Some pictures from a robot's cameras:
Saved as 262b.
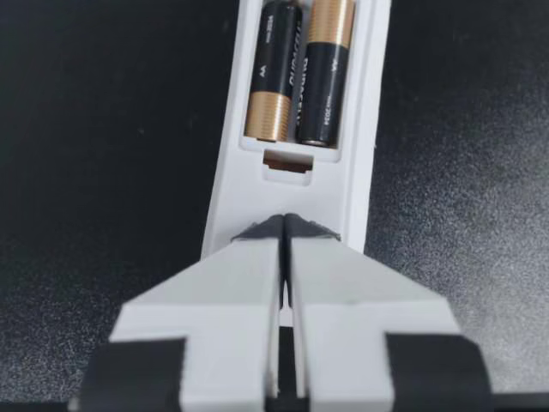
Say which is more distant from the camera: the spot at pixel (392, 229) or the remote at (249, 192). the spot at pixel (392, 229)
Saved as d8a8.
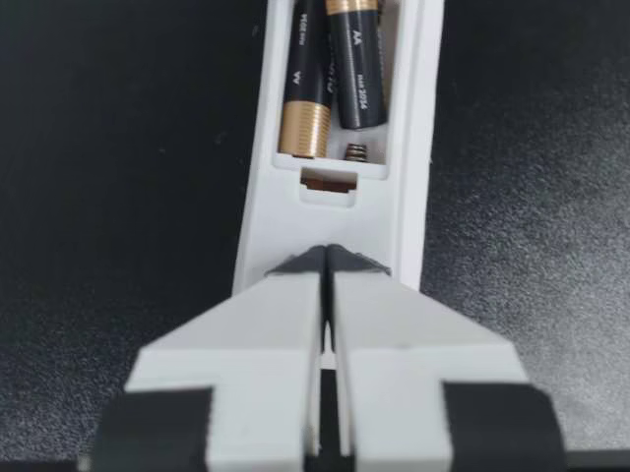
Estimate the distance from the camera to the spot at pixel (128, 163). approx. 219 mm
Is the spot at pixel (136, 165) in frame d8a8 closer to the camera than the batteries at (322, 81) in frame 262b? nope
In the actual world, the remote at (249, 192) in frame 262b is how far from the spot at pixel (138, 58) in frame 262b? approx. 81 mm
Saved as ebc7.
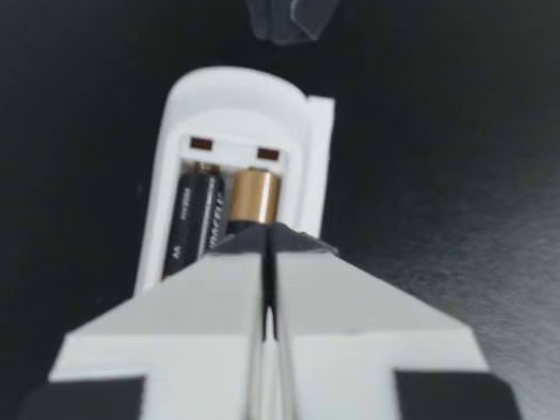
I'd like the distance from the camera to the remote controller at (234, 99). approx. 238 mm
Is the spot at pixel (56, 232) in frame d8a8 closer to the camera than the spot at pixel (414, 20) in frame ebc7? yep
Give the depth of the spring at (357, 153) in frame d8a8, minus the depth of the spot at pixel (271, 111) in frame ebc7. -41 mm
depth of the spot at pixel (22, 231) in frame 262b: approx. 215 mm
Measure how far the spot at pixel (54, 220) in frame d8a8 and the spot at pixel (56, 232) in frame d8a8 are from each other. approx. 4 mm
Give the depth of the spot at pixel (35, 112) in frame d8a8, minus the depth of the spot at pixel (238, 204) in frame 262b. 35 mm
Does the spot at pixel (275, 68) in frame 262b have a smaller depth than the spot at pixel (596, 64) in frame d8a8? yep
